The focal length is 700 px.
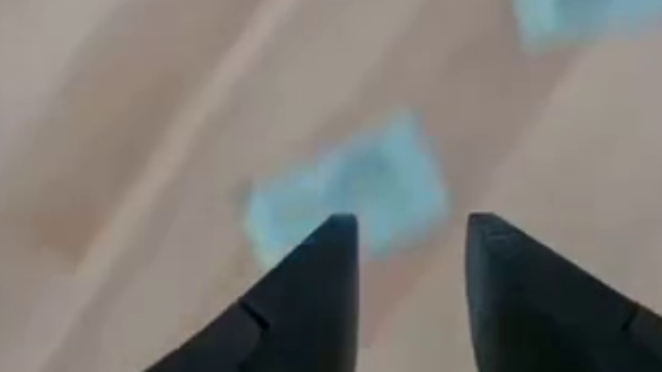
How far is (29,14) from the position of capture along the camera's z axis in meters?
0.251

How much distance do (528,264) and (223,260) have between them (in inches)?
6.05

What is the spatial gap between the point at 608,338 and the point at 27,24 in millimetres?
240

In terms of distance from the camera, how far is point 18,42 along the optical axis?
251mm

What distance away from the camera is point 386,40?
222 mm

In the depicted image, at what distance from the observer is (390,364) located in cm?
21.5

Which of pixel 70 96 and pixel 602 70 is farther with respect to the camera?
pixel 70 96

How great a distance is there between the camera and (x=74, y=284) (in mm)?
239

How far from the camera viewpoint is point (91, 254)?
0.238 metres

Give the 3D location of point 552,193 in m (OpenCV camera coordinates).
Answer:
(0.065, 0.002, 0.209)

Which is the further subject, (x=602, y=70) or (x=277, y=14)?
(x=277, y=14)

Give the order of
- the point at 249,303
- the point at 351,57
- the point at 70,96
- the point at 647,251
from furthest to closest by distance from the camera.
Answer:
the point at 70,96, the point at 351,57, the point at 647,251, the point at 249,303

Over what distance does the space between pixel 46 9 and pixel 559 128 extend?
0.183 m

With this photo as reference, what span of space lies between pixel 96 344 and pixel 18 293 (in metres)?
0.035

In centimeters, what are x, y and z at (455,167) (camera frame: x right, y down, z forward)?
(3.8, -0.6, 21.5)

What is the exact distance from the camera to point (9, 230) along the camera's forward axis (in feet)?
0.806

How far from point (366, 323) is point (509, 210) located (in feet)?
0.180

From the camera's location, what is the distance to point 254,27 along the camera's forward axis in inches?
9.13

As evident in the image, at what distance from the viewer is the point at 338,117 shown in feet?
0.733

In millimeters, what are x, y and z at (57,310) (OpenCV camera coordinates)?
(-93, 42, 240)

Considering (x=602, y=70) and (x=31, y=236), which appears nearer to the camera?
(x=602, y=70)

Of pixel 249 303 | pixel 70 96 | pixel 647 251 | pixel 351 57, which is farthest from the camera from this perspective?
pixel 70 96

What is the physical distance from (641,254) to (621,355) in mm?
151
